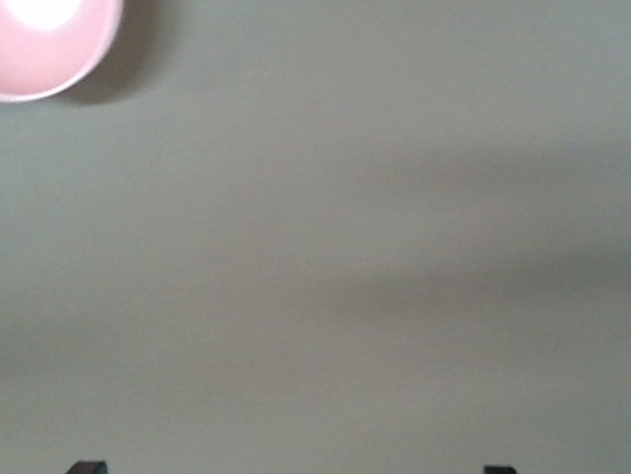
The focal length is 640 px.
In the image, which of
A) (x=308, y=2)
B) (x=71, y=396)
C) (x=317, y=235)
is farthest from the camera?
(x=71, y=396)

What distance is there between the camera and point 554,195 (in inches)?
18.14

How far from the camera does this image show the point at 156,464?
1.703ft

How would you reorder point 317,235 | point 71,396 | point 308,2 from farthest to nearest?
point 71,396
point 317,235
point 308,2

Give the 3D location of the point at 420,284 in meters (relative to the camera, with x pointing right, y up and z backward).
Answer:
(0.080, -0.036, -0.478)

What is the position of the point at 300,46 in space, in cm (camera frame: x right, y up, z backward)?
(-1.0, 13.0, -43.8)

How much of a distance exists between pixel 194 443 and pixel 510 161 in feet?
1.09

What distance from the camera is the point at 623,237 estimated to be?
1.535ft

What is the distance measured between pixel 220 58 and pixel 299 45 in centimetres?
5.5

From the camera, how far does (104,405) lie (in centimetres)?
50.6

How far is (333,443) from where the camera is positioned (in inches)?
20.19

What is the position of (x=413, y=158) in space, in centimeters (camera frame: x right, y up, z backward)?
(7.1, 5.6, -45.5)

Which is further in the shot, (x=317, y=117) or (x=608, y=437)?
(x=608, y=437)

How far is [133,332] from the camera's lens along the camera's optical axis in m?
0.49

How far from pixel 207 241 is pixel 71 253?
0.10m

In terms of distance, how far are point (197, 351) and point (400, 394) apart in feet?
0.54

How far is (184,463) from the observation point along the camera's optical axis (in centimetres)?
51.9

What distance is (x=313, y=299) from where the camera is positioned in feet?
1.58

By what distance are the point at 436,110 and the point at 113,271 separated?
10.40 inches

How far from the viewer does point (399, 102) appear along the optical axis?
1.463 ft

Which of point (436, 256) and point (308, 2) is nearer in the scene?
point (308, 2)

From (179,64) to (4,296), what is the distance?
0.719 ft

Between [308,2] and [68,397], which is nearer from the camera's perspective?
[308,2]
